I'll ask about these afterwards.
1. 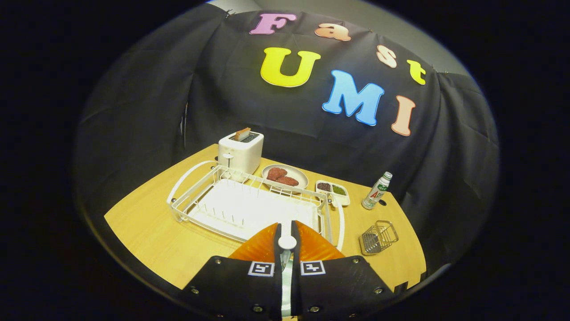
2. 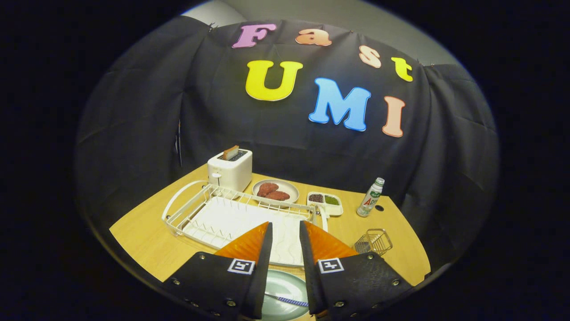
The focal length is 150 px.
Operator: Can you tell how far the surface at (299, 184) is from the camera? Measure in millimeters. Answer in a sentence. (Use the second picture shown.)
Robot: The photo places the surface at (299, 184) at a depth of 754 millimetres.
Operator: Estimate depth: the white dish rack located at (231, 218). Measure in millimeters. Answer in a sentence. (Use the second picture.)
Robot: The camera sees the white dish rack located at (231, 218) at a depth of 418 millimetres.
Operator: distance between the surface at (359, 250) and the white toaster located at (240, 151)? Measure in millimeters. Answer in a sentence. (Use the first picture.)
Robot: distance from the surface at (359, 250) to the white toaster located at (240, 151) is roughly 511 millimetres
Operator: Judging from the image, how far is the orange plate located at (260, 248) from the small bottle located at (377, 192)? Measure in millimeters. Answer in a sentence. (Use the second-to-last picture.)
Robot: The 3D distance between the orange plate located at (260, 248) and the small bottle located at (377, 192) comes to 567 millimetres.
